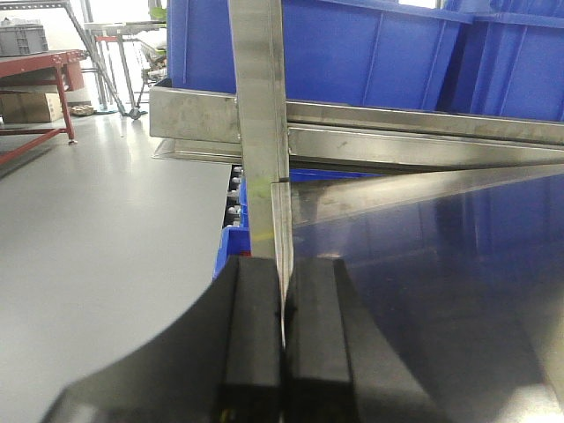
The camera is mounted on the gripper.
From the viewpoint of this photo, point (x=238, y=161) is 62.5 cm away.
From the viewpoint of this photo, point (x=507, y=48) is 63.2 cm away.
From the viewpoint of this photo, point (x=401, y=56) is 68.2 cm away.
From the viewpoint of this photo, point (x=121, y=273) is 166.3 cm away.
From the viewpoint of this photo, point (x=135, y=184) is 258.1 cm away.
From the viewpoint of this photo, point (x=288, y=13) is 64.4 cm away.
